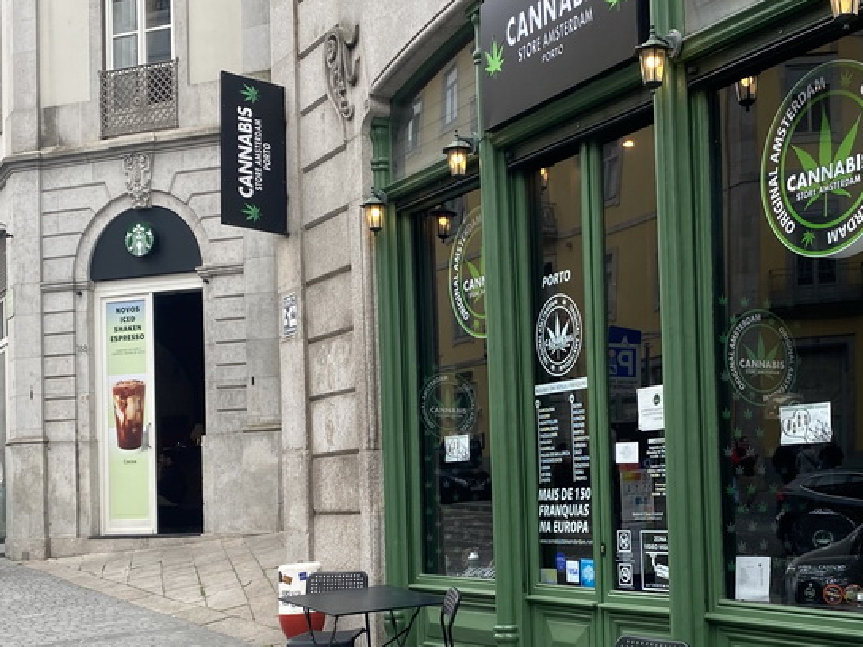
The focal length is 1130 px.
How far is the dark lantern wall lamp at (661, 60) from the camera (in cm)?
585.2
